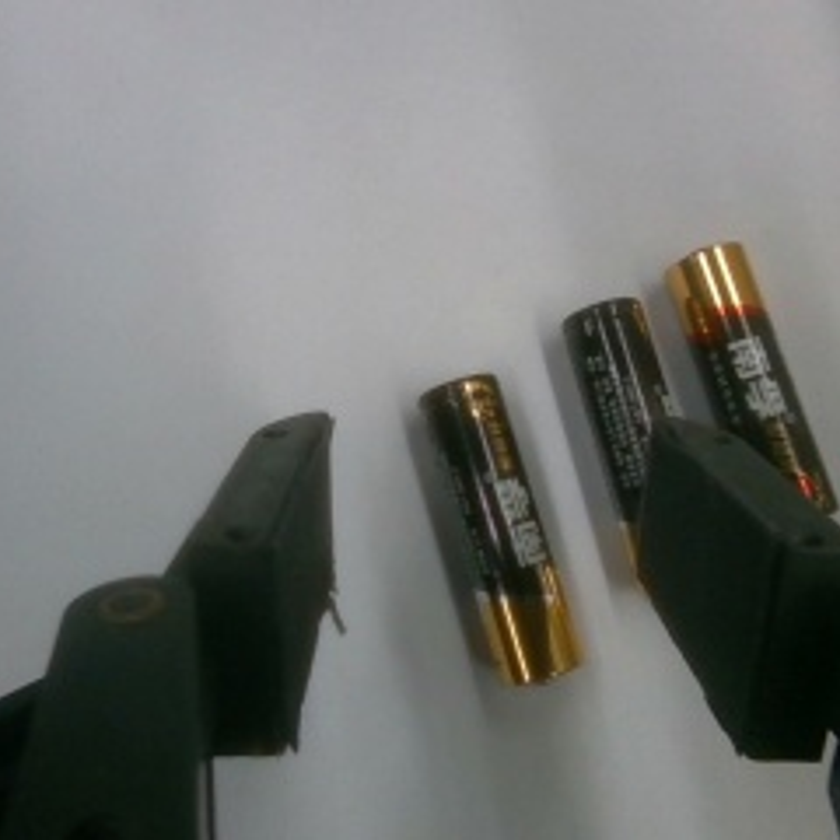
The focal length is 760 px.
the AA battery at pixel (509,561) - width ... 0.5 inches
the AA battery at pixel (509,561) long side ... 1.9 inches
